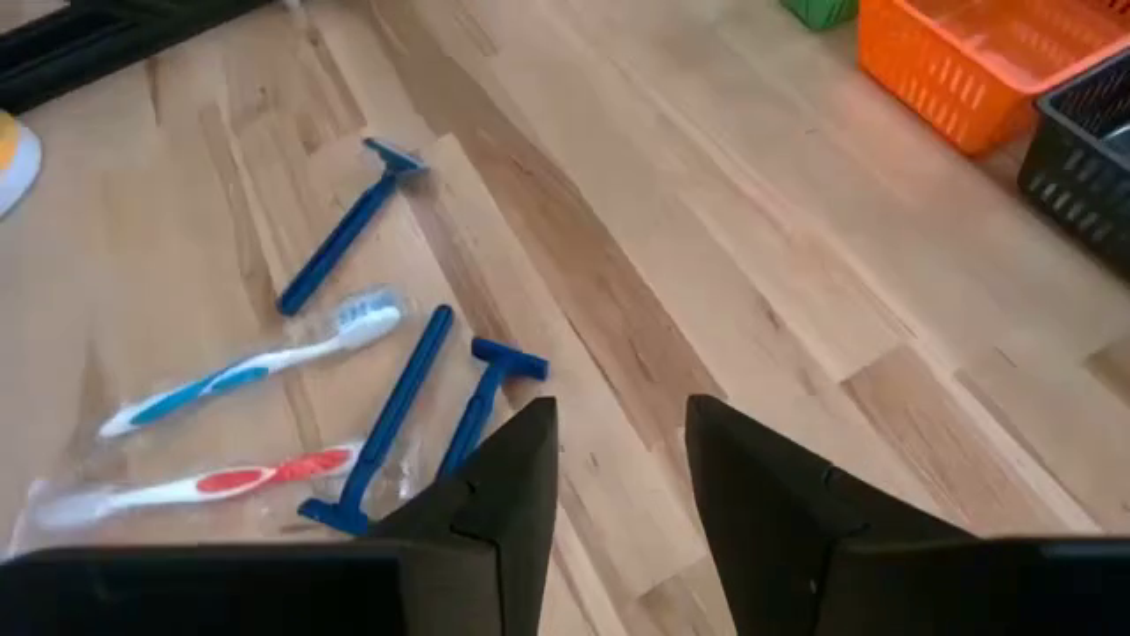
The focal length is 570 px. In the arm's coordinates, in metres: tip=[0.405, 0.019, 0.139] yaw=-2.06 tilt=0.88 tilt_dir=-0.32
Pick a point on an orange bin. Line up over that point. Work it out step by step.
Orange bin: pixel (966, 55)
Spot straight below the gripper: (674, 529)
Offset right in the image ≈ 0.149 m
Offset up in the image ≈ 0.192 m
Image right, in the arm's axes = (cos(yaw), sin(yaw)) = (cos(-2.06), sin(-2.06)) = (-0.470, -0.883)
Image up, in the arm's axes = (-sin(yaw), cos(yaw)) = (0.883, -0.470)
Move = offset right × image right + offset up × image up = 0.149 × (-0.470, -0.883) + 0.192 × (0.883, -0.470) = (0.100, -0.222) m
New position = tip + move = (0.405, 0.019) + (0.100, -0.222) = (0.505, -0.203) m
Length of the move = √(0.100² + (-0.222)²) = 0.243 m
Lined up before the move (within 0.02 m)? 0.243 ≥ 0.02, so no
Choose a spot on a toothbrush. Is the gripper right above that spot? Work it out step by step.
Toothbrush: pixel (371, 311)
Spot straight below the gripper: (674, 529)
Offset right in the image ≈ -0.145 m
Offset up in the image ≈ 0.105 m
Image right, in the arm's axes = (cos(yaw), sin(yaw)) = (cos(-2.06), sin(-2.06)) = (-0.470, -0.883)
Image up, in the arm's axes = (-sin(yaw), cos(yaw)) = (0.883, -0.470)
Move = offset right × image right + offset up × image up = -0.145 × (-0.470, -0.883) + 0.105 × (0.883, -0.470) = (0.161, 0.079) m
New position = tip + move = (0.405, 0.019) + (0.161, 0.079) = (0.566, 0.098) m
Length of the move = √(0.161² + 0.079²) = 0.179 m
Lined up (within 0.02 m)? 0.179 ≥ 0.02, so no
